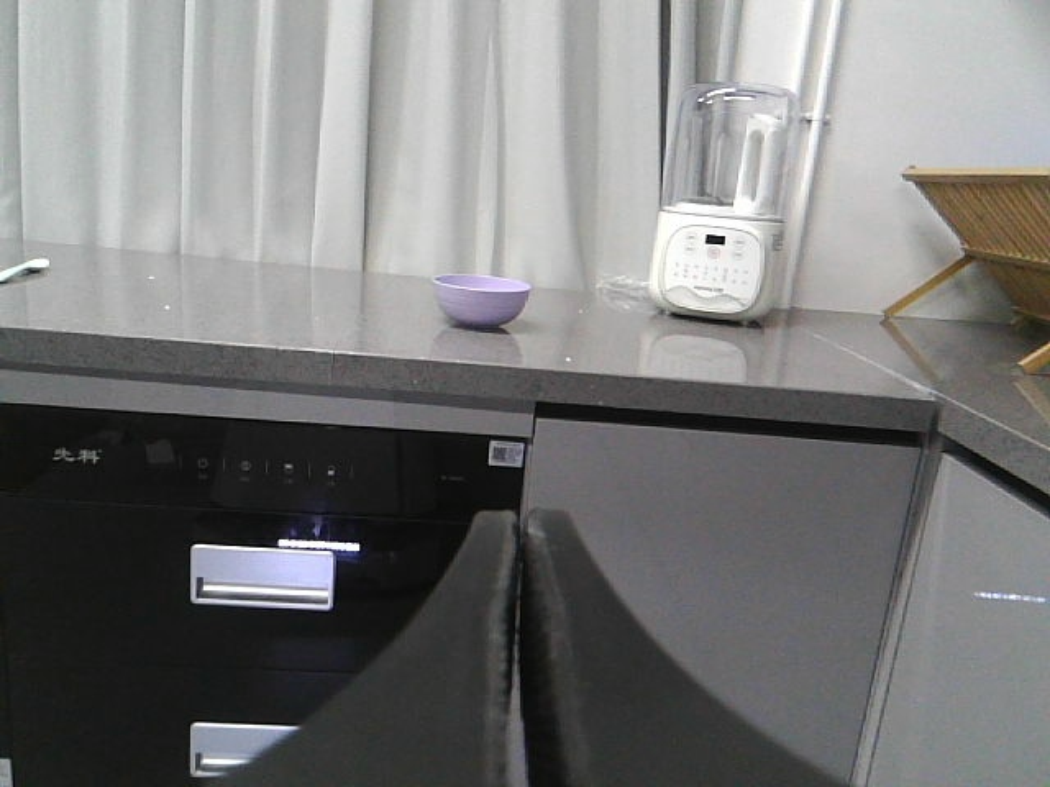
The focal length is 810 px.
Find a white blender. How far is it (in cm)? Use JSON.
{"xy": [719, 225], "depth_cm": 119.2}
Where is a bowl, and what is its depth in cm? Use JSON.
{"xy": [479, 302], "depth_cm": 103.8}
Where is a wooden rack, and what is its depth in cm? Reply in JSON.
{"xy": [996, 209], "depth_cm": 114.2}
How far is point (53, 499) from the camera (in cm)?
92.6
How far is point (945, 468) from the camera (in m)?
0.88
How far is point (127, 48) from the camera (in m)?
1.39
